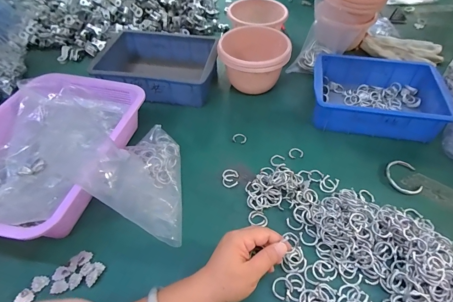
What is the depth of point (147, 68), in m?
0.595
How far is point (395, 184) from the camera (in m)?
0.481
